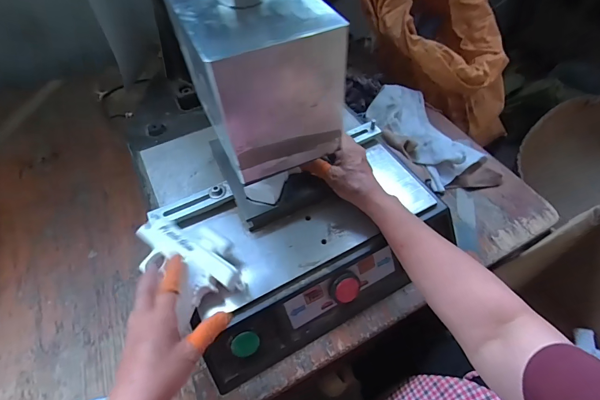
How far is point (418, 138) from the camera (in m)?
0.659
